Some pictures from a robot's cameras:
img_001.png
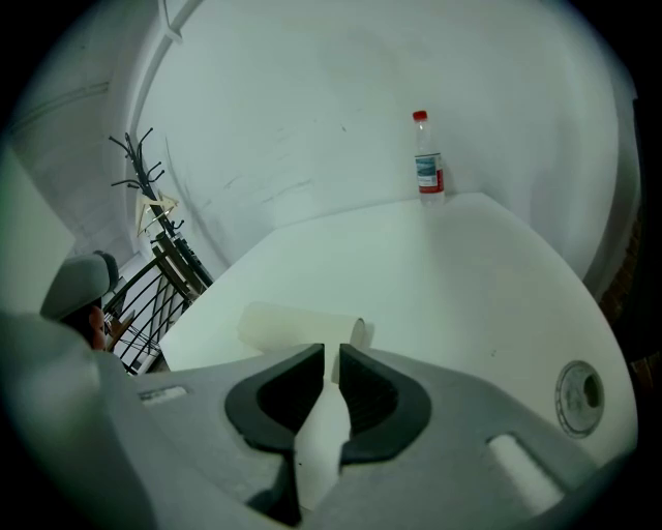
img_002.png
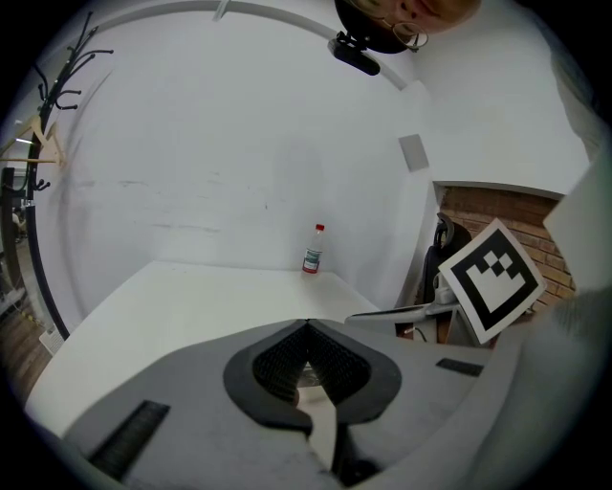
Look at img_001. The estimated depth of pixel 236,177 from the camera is 24.0 inches.
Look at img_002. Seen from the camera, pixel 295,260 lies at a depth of 25.7 inches.
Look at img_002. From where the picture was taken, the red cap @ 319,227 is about 21.8 inches away.
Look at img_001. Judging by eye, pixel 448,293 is 6.7 inches from the camera.
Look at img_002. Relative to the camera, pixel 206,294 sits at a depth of 13.7 inches.
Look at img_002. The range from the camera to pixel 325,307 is 16.9 inches.
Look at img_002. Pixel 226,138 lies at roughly 17.0 inches from the camera.
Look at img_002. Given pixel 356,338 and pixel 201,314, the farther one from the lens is pixel 201,314.
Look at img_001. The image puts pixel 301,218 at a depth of 25.1 inches.
